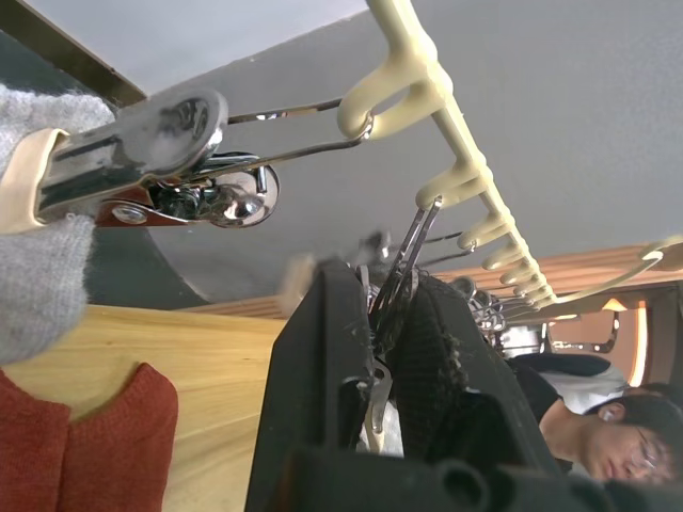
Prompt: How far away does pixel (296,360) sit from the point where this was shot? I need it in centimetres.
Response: 6.8cm

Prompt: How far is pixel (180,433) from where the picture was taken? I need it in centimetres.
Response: 33.5cm

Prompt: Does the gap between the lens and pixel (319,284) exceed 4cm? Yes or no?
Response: yes

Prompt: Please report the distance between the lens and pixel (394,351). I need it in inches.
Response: 3.5in

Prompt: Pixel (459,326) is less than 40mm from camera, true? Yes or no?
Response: no

